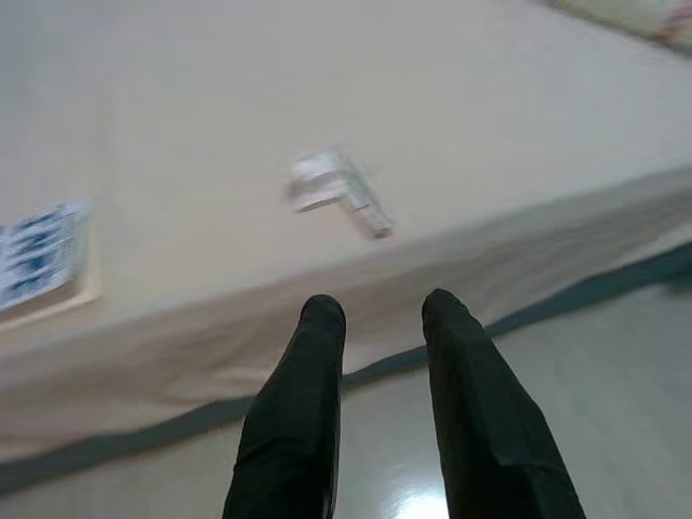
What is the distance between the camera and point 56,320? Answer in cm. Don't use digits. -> Forty-six centimetres.
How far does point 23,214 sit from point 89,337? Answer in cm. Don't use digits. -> Nineteen centimetres.
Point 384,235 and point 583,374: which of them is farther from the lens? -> Point 583,374.
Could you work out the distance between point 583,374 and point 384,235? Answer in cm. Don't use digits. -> Sixty centimetres.
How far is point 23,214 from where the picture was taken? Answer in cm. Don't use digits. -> Fifty-two centimetres.
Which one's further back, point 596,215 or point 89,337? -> Point 596,215.
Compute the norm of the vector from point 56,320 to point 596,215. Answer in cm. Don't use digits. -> Sixty-two centimetres.
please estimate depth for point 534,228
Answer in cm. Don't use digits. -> Fifty-one centimetres.
